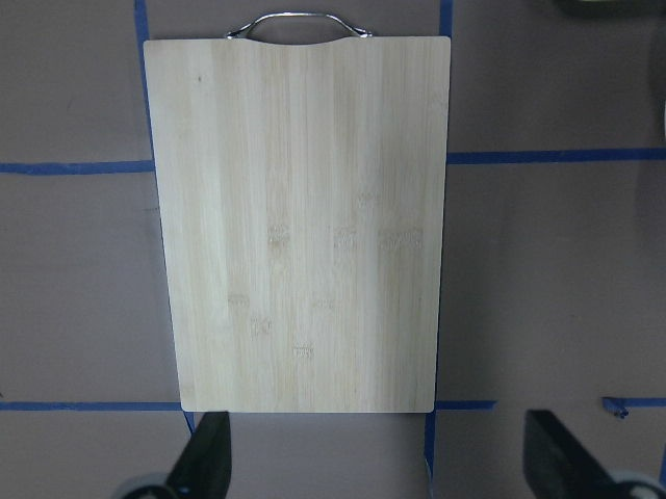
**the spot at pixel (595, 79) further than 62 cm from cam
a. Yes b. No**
b

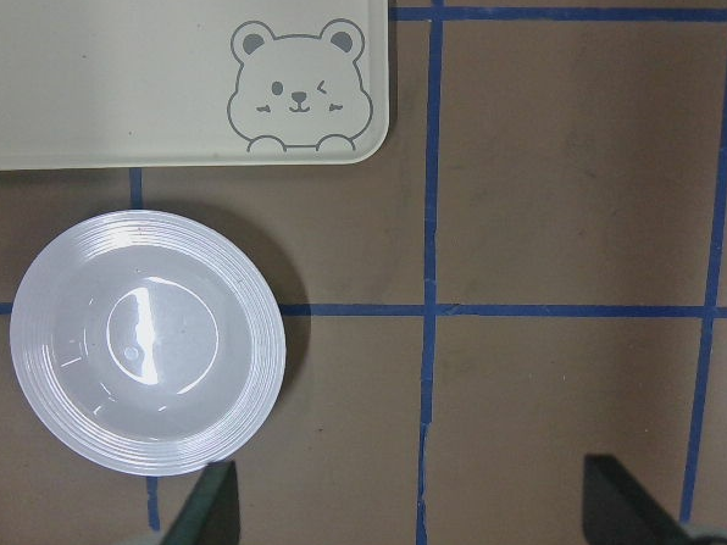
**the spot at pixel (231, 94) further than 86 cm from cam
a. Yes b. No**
b

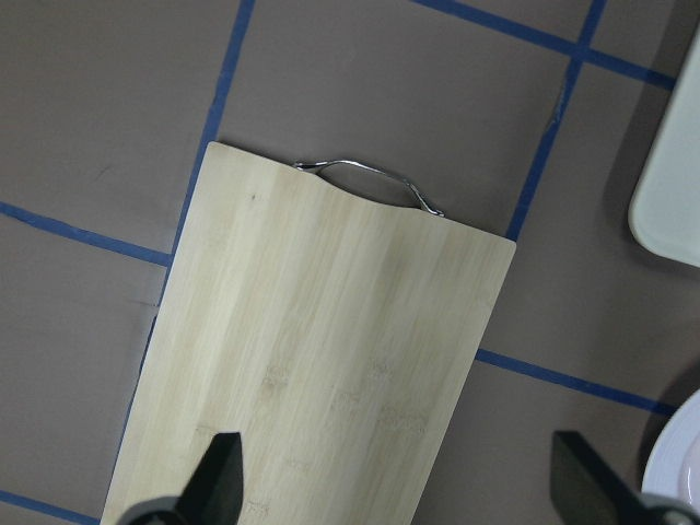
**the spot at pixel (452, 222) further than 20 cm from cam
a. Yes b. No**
a

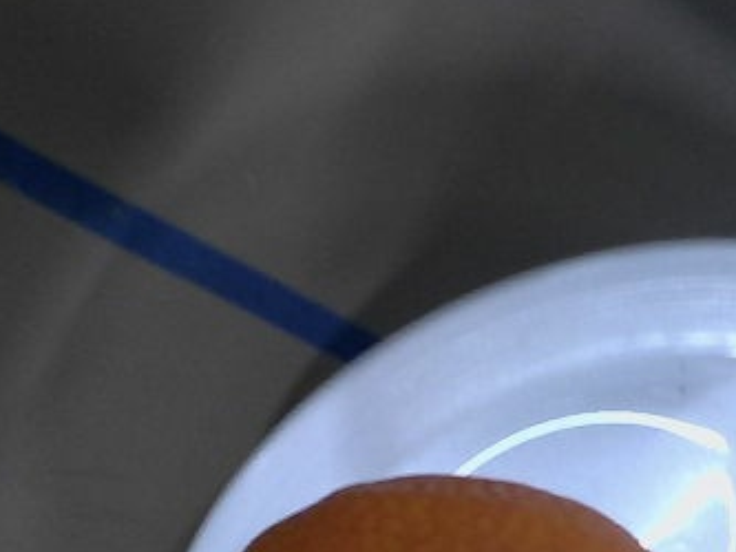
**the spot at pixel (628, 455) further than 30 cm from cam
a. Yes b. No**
b

